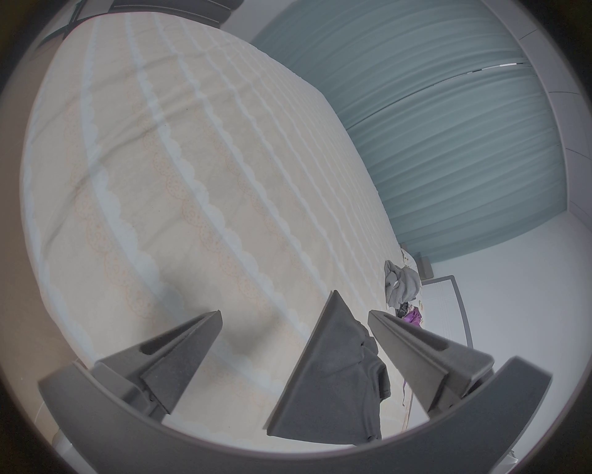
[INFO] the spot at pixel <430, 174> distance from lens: 112.0cm
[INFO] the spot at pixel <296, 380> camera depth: 14.1cm
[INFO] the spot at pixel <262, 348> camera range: 13.9cm
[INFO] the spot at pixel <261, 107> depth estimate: 25.9cm
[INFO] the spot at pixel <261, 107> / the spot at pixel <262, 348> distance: 38.6cm
